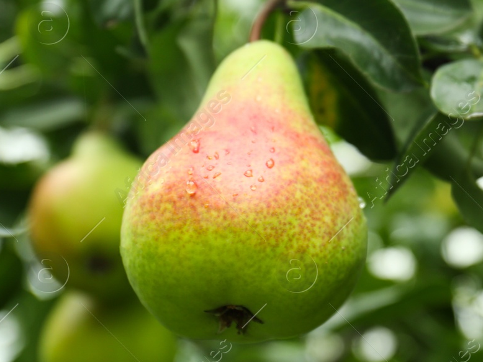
- What gripper opening do I need for the ripe pear @ 246,211? Answer in a sentence.
- It measures about 7.2 cm.
- Camera distance of the thin twig @ 273,4? Answer in a sentence.
- The thin twig @ 273,4 sits about 44.4 cm away.
- Estimate the camera's range to the ripe pear @ 246,211. Tell me briefly.
- Roughly 35.6 cm.
